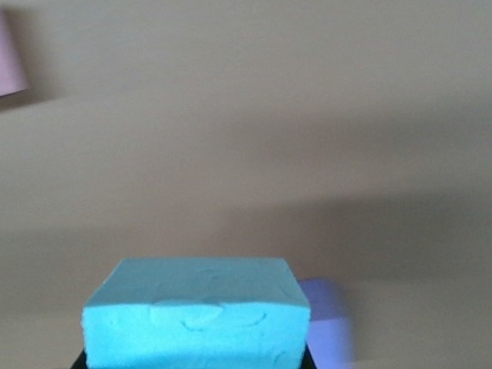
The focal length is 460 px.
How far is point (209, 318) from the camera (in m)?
0.116
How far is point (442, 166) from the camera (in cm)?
32.3
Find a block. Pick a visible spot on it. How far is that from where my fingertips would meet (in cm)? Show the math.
Where the fingertips would meet: at (203, 348), depth ≈ 16.4 cm
Block: at (195, 340), depth ≈ 11.6 cm
Forward = object depth - fingertip depth = 11.6 - 16.4 = -4.8 cm
Right of the fingertips ≈ 0.1 cm
Down from the fingertips ≈ -1.9 cm
Straight-line distance = sqrt(forward^2 + right^2 + down^2) = sqrt((-4.8)^2 + 0.1^2 + (-1.9)^2) = 5.2 cm
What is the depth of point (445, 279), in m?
0.343
